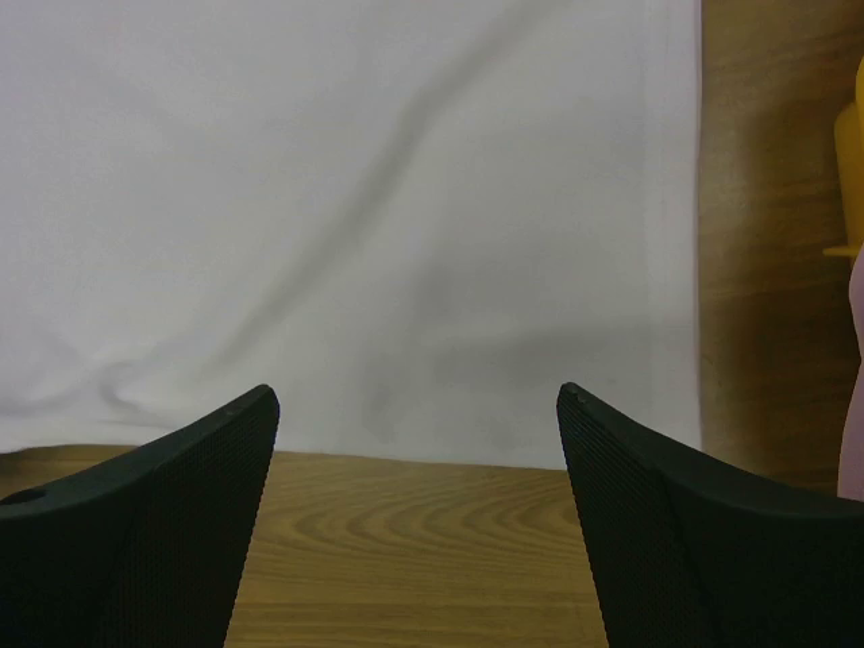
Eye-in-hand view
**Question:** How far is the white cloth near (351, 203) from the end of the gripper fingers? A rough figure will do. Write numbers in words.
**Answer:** Twelve centimetres

